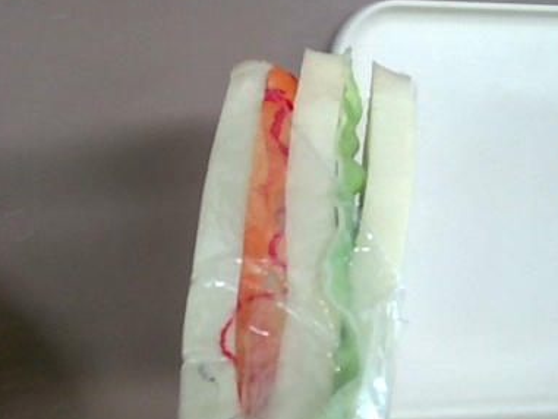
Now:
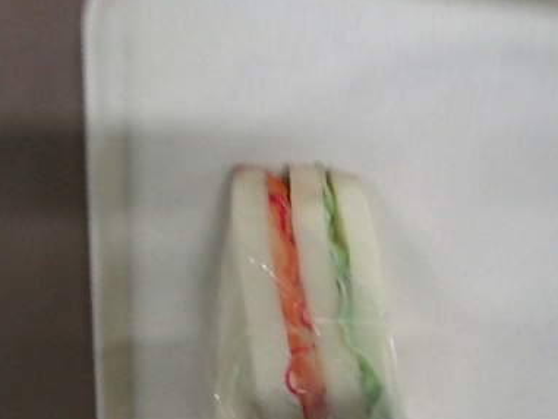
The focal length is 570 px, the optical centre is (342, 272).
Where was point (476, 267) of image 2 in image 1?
out of view
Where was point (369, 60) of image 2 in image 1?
[503, 68]
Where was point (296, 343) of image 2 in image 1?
moved
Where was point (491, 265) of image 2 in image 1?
out of view
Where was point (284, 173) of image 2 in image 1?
moved
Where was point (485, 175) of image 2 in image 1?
out of view
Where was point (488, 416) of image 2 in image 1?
out of view
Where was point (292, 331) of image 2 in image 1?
moved
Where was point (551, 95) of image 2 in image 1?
out of view
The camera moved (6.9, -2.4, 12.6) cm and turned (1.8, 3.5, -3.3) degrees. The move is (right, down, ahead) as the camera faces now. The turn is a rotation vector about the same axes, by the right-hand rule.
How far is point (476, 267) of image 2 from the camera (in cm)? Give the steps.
Same point in image 1: out of view, so can't triangulate
Depth ≈ 24.0 cm
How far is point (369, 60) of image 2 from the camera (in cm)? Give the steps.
Same point in image 1: (503, 68)
Lens distortion: small
Corrected for the turn = (503, 68) rotated by (-1.8, -3.5, 3.3) degrees = (475, 99)
Disparity in x = 475 - 369 = 106 px
Pixels from centre = 475 - 342 = 133 px
Depth = (focal length * move right - pixels from centre * move ahead) / disparity = (570 * 6.9 - 133 * 12.6) / 106 = (3933 - 1675.8) / 106 = 2257.2 / 106 = 21.3 cm
